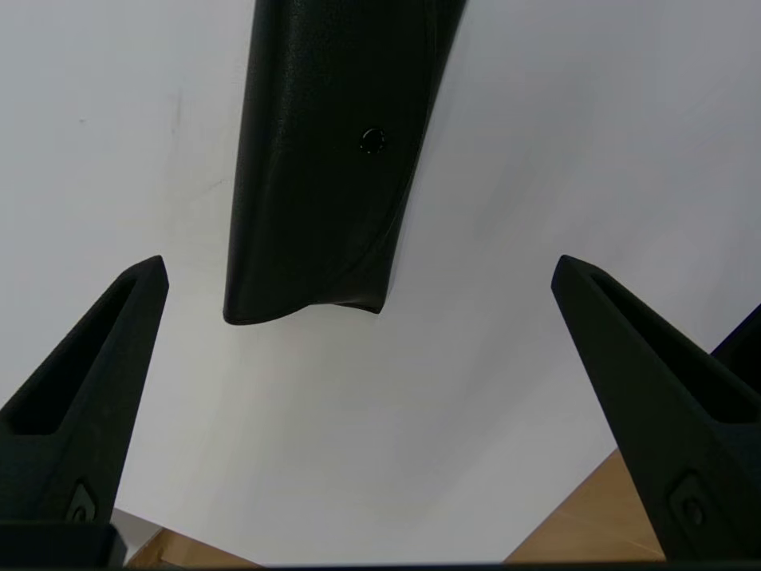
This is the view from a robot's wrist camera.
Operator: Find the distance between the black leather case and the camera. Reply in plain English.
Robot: Depth: 17 centimeters.
